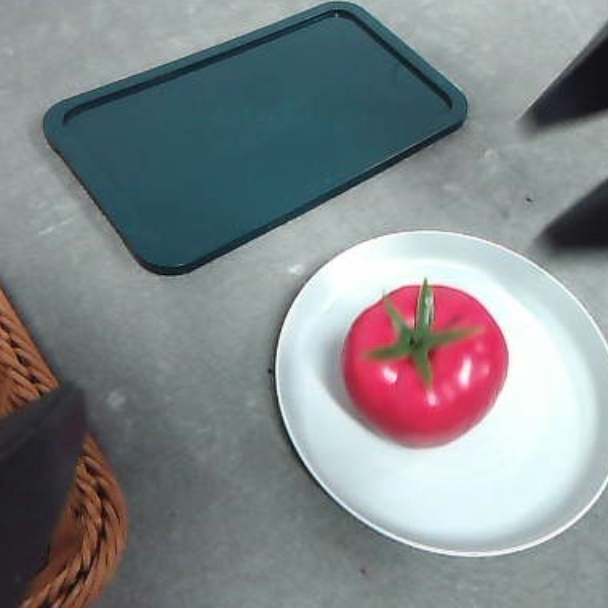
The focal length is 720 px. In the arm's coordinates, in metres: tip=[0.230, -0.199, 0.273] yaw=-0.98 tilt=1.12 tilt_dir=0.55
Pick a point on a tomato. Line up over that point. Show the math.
Tomato: pixel (426, 356)
Spot straight below the gripper: below the picture
Offset right in the picture ≈ 0.047 m
Offset up in the picture ≈ 0.135 m
Picture right, in the arm's axes = (cos(yaw), sin(yaw)) = (cos(-0.98), sin(-0.98)) = (0.557, -0.830)
Picture up, in the arm's axes = (-sin(yaw), cos(yaw)) = (0.830, 0.557)
Move = offset right * picture right + offset up * picture up = 0.047 * (0.557, -0.830) + 0.135 * (0.830, 0.557) = (0.138, 0.036) m
Goal = tip + move = (0.230, -0.199) + (0.138, 0.036) = (0.368, -0.163) m
Distance to move = sqrt(0.138^2 + 0.036^2) = 0.143 m
Lined up before the move (within 0.02 m)? 0.143 >= 0.02, so no
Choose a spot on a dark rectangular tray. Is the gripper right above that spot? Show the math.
Dark rectangular tray: pixel (202, 151)
Spot straight below the gripper: below the picture
Offset right in the picture ≈ -0.088 m
Offset up in the picture ≈ 0.310 m
Picture right, in the arm's axes = (cos(yaw), sin(yaw)) = (cos(-0.98), sin(-0.98)) = (0.557, -0.830)
Picture up, in the arm's axes = (-sin(yaw), cos(yaw)) = (0.830, 0.557)
Move = offset right * picture right + offset up * picture up = -0.088 * (0.557, -0.830) + 0.310 * (0.830, 0.557) = (0.208, 0.246) m
Goal = tip + move = (0.230, -0.199) + (0.208, 0.246) = (0.438, 0.047) m
Distance to move = sqrt(0.208^2 + 0.246^2) = 0.322 m
Lined up (within 0.02 m)? 0.322 >= 0.02, so no
